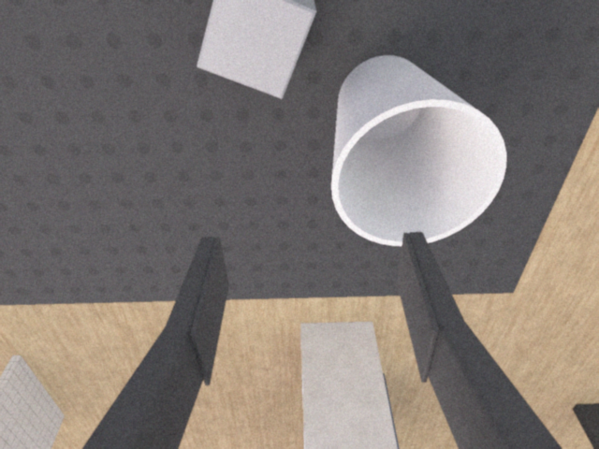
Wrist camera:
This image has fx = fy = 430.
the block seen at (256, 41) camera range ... 0.7 ft.
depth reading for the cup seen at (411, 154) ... 0.9 ft.
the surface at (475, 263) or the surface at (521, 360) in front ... The surface at (475, 263).
